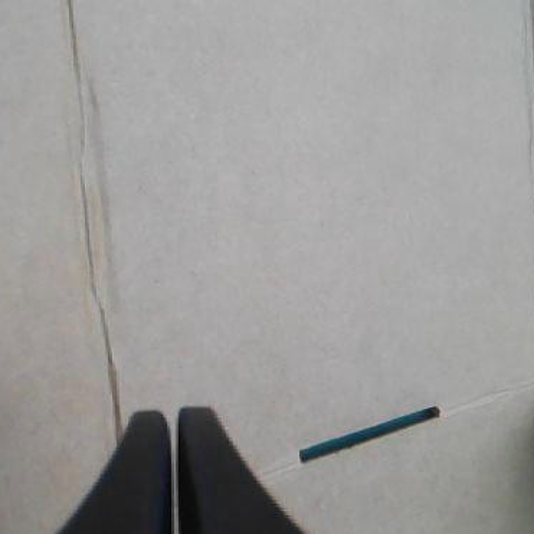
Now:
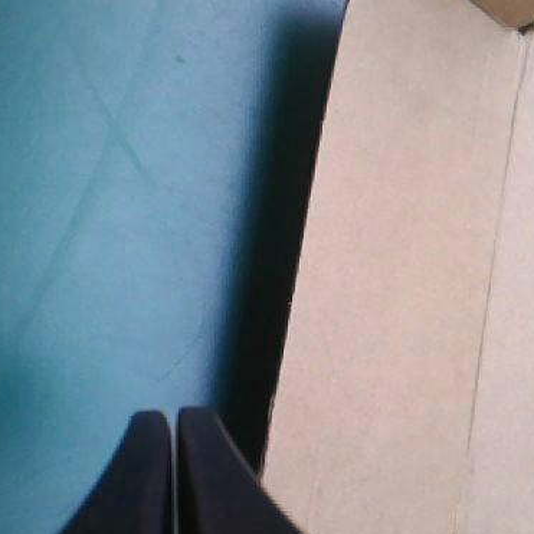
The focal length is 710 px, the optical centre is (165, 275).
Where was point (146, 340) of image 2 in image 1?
out of view
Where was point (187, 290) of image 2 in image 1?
out of view
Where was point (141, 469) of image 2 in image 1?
on the gripper
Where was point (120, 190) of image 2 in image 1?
out of view
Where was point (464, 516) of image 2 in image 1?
[96, 173]
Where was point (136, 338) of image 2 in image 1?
out of view
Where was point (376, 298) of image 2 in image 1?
out of view
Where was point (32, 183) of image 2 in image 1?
out of view
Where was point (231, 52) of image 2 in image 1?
out of view
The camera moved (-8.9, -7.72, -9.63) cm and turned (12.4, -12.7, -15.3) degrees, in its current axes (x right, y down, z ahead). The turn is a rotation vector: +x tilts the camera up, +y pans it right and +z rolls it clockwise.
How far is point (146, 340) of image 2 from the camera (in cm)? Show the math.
Same point in image 1: out of view, so can't triangulate
Estimated depth ~ 23.7 cm
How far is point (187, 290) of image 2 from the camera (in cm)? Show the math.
Same point in image 1: out of view, so can't triangulate
Estimated depth ~ 24.3 cm
